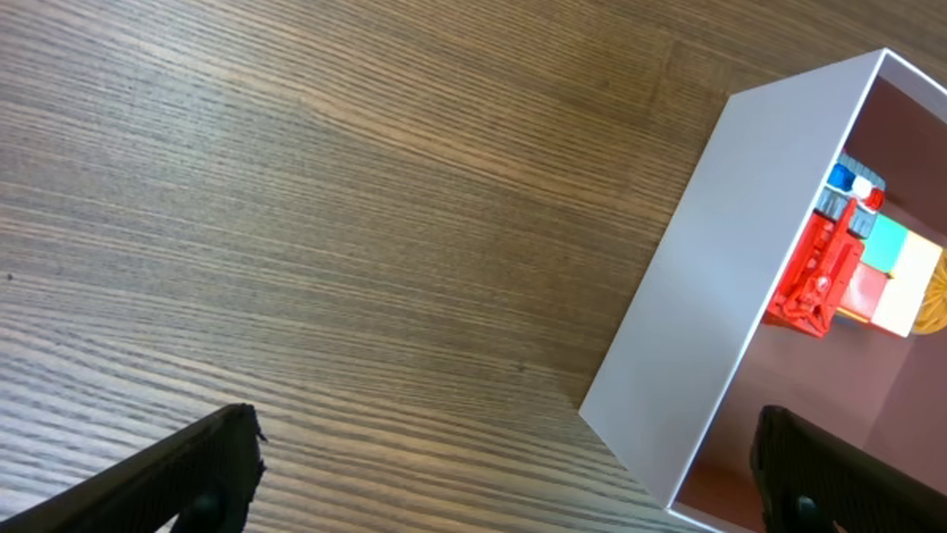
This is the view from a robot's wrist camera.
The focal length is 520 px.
Should the end effector go left or right so it's aligned with the red toy at 830,249?
It's right for the red toy at 830,249.
How far must you still advance to be level with the red toy at 830,249?
12.2cm ahead.
